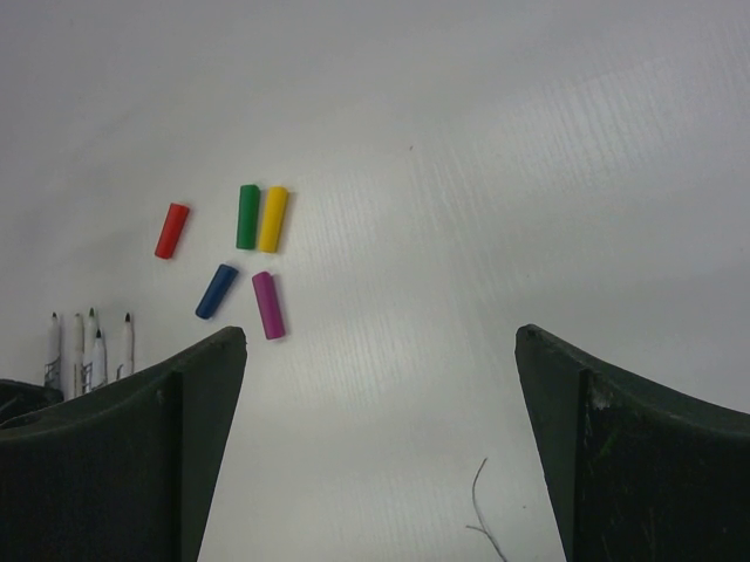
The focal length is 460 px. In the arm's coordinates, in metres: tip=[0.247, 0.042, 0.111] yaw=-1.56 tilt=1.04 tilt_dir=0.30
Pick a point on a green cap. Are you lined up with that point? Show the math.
Green cap: pixel (247, 217)
Going straight down, the gripper lands at: (466, 331)
Error right in the picture ≈ -0.138 m
Error up in the picture ≈ 0.073 m
Picture right, in the arm's axes = (cos(yaw), sin(yaw)) = (cos(-1.56), sin(-1.56)) = (0.011, -1.000)
Picture up, in the arm's axes = (-sin(yaw), cos(yaw)) = (1.000, 0.011)
Move = error right × picture right + error up × picture up = -0.138 × (0.011, -1.000) + 0.073 × (1.000, 0.011) = (0.071, 0.139) m
New position = tip + move = (0.247, 0.042) + (0.071, 0.139) = (0.318, 0.181) m
Length of the move = √(0.071² + 0.139²) = 0.156 m
Lined up (within 0.02 m)? 0.156 ≥ 0.02, so no
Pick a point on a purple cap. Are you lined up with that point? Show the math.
Purple cap: pixel (268, 305)
Going straight down, the gripper lands at: (466, 331)
Error right in the picture ≈ -0.122 m
Error up in the picture ≈ 0.016 m
Picture right, in the arm's axes = (cos(yaw), sin(yaw)) = (cos(-1.56), sin(-1.56)) = (0.011, -1.000)
Picture up, in the arm's axes = (-sin(yaw), cos(yaw)) = (1.000, 0.011)
Move = error right × picture right + error up × picture up = -0.122 × (0.011, -1.000) + 0.016 × (1.000, 0.011) = (0.015, 0.122) m
New position = tip + move = (0.247, 0.042) + (0.015, 0.122) = (0.262, 0.164) m
Length of the move = √(0.015² + 0.122²) = 0.123 m
Lined up (within 0.02 m)? 0.123 ≥ 0.02, so no
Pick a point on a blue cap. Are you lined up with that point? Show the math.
Blue cap: pixel (216, 290)
Going straight down, the gripper lands at: (466, 331)
Error right in the picture ≈ -0.165 m
Error up in the picture ≈ 0.027 m
Picture right, in the arm's axes = (cos(yaw), sin(yaw)) = (cos(-1.56), sin(-1.56)) = (0.011, -1.000)
Picture up, in the arm's axes = (-sin(yaw), cos(yaw)) = (1.000, 0.011)
Move = error right × picture right + error up × picture up = -0.165 × (0.011, -1.000) + 0.027 × (1.000, 0.011) = (0.025, 0.165) m
New position = tip + move = (0.247, 0.042) + (0.025, 0.165) = (0.272, 0.207) m
Length of the move = √(0.025² + 0.165²) = 0.167 m
Lined up (within 0.02 m)? 0.167 ≥ 0.02, so no
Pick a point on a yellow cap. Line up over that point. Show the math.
Yellow cap: pixel (273, 219)
Going straight down, the gripper lands at: (466, 331)
Error right in the picture ≈ -0.117 m
Error up in the picture ≈ 0.069 m
Picture right, in the arm's axes = (cos(yaw), sin(yaw)) = (cos(-1.56), sin(-1.56)) = (0.011, -1.000)
Picture up, in the arm's axes = (-sin(yaw), cos(yaw)) = (1.000, 0.011)
Move = error right × picture right + error up × picture up = -0.117 × (0.011, -1.000) + 0.069 × (1.000, 0.011) = (0.068, 0.118) m
New position = tip + move = (0.247, 0.042) + (0.068, 0.118) = (0.315, 0.160) m
Length of the move = √(0.068² + 0.118²) = 0.136 m
Already lined up (within 0.02 m)? 0.136 ≥ 0.02, so no
